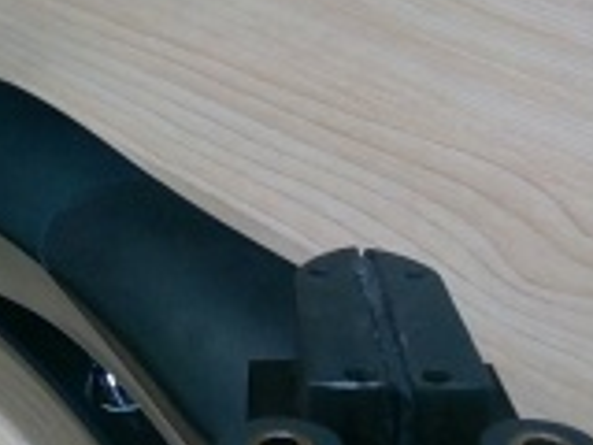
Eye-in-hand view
(1) What is the distance between the camera and the surface at (157, 116), in mm? Return JSON.
Solution: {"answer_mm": 313}
(2) How much extra depth does the surface at (242, 53) have over the surface at (561, 165), in mm? Return JSON.
Solution: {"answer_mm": 84}
(3) From where this photo was taken, how far away is the surface at (61, 228), in mm? Return JSON.
Solution: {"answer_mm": 184}
(4) Distance of the surface at (513, 216) from the lens, in mm? Return JSON.
Solution: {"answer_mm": 242}
